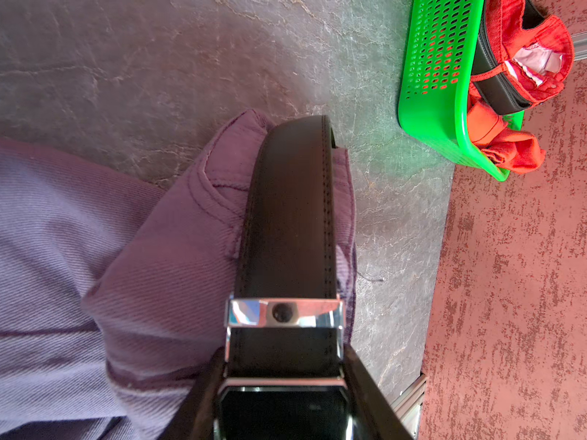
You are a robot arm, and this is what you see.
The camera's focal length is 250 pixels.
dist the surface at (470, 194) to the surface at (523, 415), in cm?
45.7 centimeters
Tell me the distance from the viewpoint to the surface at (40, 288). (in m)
0.122 meters
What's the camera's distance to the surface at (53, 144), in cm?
13.2 centimeters
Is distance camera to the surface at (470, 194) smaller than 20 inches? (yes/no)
no
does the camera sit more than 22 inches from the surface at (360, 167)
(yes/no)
no
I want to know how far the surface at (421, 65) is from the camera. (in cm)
34.1 centimeters
